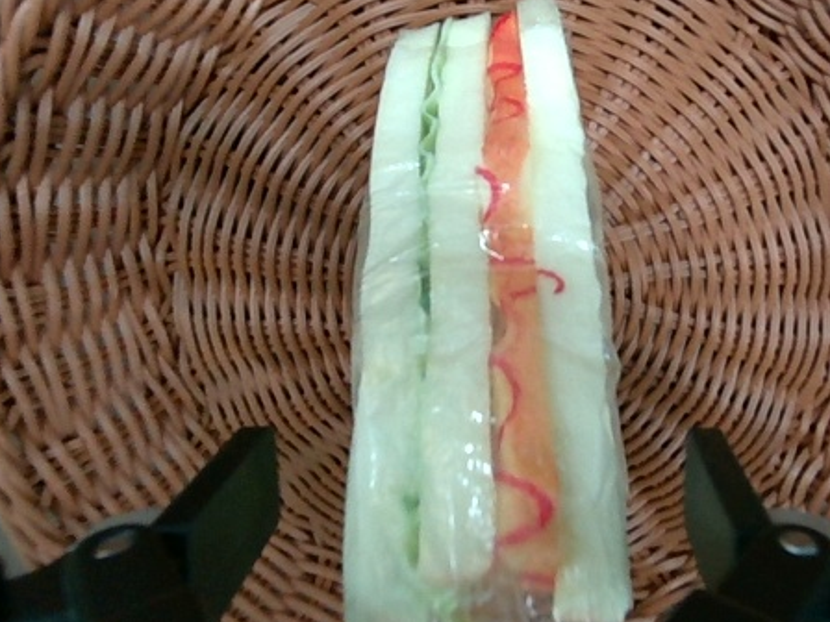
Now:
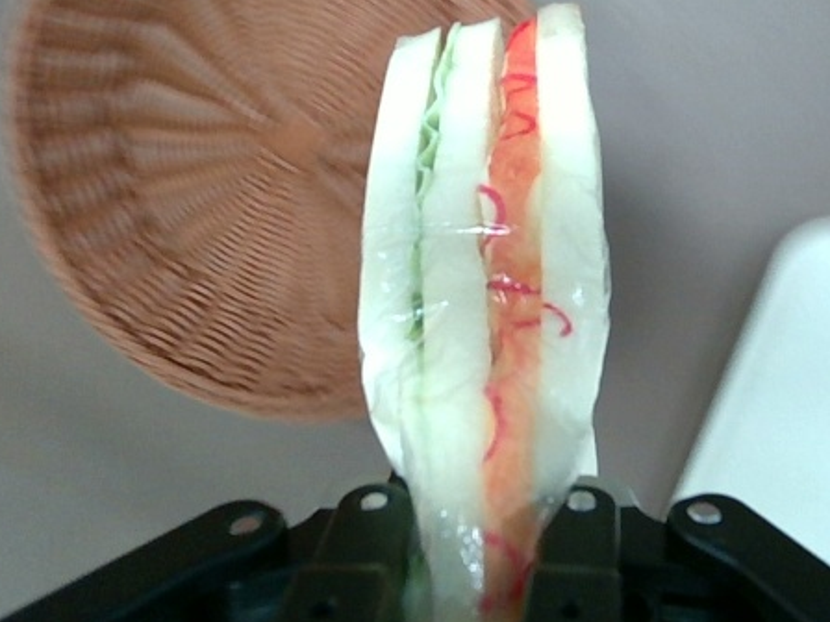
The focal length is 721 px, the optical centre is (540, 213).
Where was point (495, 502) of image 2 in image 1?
moved
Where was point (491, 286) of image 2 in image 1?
moved
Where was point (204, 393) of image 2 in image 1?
out of view
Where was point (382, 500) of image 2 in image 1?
on the gripper
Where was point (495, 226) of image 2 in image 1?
moved
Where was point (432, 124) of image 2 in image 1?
moved
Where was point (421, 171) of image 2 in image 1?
moved
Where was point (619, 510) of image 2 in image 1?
on the gripper
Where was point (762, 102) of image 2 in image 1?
out of view
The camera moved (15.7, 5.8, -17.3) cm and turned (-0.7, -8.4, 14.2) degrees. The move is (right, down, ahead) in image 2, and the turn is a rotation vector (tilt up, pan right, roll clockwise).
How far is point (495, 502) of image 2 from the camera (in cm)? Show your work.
In image 1: it moved, so can't triangulate
Depth by eye: about 11.7 cm
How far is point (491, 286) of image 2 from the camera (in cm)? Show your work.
In image 1: it moved, so can't triangulate
Depth by eye: about 13.8 cm
